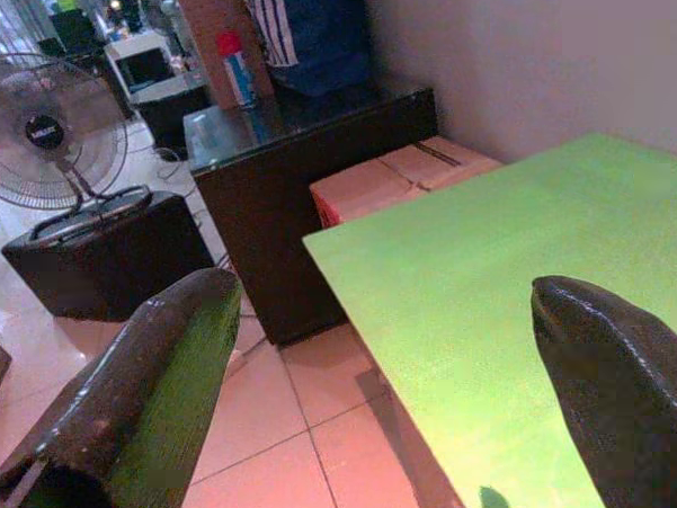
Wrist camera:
Compare point x=320, y=194 with point x=42, y=105: which one is closer to the camera?
Point x=320, y=194.
Compare point x=624, y=380 with point x=345, y=123: which one is closer to the camera?
Point x=624, y=380.
Compare point x=28, y=78 with point x=647, y=351: which one is closer to the camera?
Point x=647, y=351.
what is distance of point x=299, y=506 to the camera
Report lengths in millimeters.
About 846 millimeters.
Estimate the true distance between point x=42, y=105 and point x=28, y=78. Report lengths in millimeters.
About 68 millimeters.
Measure how far point x=624, y=380 and point x=647, y=351 are from each other. Report lengths in millimeters.
About 6 millimeters.
